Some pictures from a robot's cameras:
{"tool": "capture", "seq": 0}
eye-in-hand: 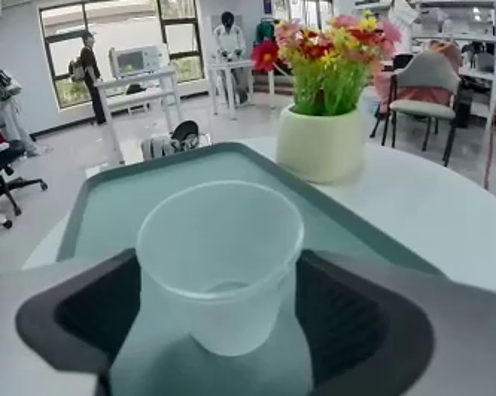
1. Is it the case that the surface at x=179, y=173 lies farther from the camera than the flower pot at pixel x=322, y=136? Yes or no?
Yes.
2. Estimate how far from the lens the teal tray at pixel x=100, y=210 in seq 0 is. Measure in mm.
248
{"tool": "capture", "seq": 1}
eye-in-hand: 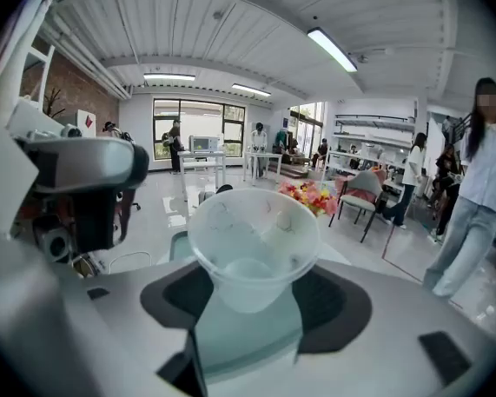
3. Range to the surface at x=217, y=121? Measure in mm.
4713
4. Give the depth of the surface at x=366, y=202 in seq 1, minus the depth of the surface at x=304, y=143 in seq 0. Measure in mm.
1055
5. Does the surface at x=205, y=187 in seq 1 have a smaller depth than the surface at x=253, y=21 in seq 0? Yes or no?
Yes.
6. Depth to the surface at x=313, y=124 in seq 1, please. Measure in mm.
5738
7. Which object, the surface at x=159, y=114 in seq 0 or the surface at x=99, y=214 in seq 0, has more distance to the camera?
surface at x=159, y=114 in seq 0
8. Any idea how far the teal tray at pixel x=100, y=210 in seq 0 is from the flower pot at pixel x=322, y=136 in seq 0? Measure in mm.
280
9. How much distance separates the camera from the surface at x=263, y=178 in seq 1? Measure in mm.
3926
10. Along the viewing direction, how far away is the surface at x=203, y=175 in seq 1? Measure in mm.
3934
